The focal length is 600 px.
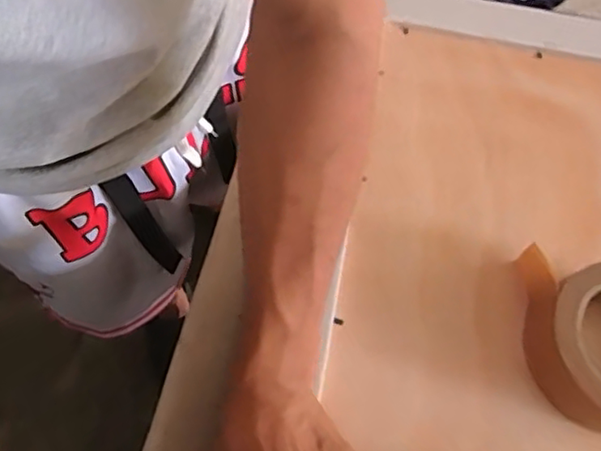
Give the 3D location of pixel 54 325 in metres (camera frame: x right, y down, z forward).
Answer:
(-0.562, 0.228, 1.341)

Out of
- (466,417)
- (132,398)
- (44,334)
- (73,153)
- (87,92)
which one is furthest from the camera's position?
(44,334)

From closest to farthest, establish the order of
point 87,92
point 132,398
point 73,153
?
point 87,92, point 73,153, point 132,398

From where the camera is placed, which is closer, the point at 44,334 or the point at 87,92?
the point at 87,92

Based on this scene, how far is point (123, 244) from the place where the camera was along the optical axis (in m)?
0.57

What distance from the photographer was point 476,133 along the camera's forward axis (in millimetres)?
540

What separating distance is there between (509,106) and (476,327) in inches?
8.03

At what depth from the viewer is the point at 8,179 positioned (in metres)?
0.38

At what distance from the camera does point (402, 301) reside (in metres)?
0.48

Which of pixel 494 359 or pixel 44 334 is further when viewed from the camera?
pixel 44 334

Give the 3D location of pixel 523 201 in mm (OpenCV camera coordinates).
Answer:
(176, -23, 522)

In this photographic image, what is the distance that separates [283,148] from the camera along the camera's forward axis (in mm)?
310

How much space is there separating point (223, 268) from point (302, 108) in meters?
0.22

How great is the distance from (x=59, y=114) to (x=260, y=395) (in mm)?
211

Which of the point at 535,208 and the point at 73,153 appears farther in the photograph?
the point at 535,208

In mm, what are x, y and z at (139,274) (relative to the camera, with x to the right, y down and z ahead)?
(-173, 51, 635)

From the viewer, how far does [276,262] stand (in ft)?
1.13

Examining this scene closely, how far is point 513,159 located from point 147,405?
861 millimetres

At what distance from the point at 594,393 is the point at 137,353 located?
91.9 centimetres

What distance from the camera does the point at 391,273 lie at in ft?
1.61

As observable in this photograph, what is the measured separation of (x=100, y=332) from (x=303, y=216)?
18.47 inches

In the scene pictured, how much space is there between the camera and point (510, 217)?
0.52 metres

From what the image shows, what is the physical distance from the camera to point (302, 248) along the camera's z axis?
1.117ft
